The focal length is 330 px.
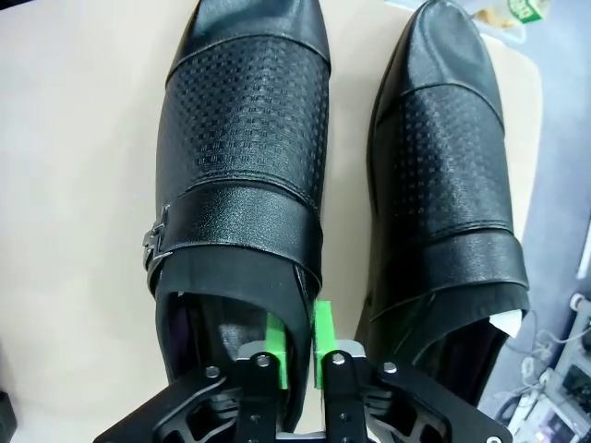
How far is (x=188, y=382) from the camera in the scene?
0.088 metres

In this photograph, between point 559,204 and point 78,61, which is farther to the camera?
point 559,204

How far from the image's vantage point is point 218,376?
9.1 cm

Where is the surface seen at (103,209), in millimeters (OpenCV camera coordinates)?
(-121, -11, 190)

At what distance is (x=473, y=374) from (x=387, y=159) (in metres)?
0.131

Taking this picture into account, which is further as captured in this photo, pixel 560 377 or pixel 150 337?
pixel 560 377

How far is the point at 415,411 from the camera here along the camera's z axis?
79 mm

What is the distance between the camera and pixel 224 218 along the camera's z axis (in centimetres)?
10.9

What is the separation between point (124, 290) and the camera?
0.204 meters

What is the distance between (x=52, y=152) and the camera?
17.7cm

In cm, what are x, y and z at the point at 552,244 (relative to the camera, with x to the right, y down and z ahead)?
(121.6, 7.8, 125.3)

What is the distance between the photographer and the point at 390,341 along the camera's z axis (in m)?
0.143

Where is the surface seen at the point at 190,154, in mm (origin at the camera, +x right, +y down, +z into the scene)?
(-41, -29, 126)

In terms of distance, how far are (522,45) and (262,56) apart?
1487 mm

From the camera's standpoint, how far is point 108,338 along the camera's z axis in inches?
8.37

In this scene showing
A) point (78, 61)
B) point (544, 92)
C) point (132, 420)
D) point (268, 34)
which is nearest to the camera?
point (132, 420)

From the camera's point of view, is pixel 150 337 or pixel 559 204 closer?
pixel 150 337

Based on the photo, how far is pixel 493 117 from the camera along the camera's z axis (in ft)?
0.511

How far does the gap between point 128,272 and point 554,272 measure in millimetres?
1777

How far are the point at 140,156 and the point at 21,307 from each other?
16.7 centimetres

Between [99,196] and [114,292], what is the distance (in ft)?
0.217

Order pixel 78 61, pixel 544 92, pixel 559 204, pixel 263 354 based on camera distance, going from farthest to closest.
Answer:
pixel 559 204
pixel 544 92
pixel 78 61
pixel 263 354

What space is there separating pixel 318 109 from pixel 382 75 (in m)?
0.071
